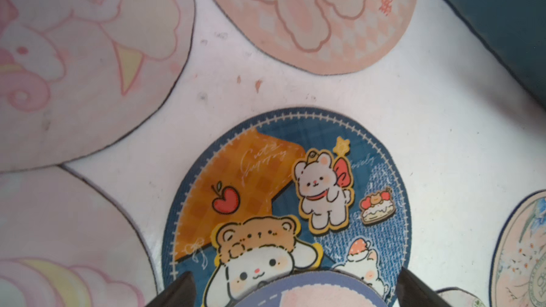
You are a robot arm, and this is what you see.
The blue-rimmed bear coaster @ [291, 199] sits 5.4 cm from the gripper's fingertips.
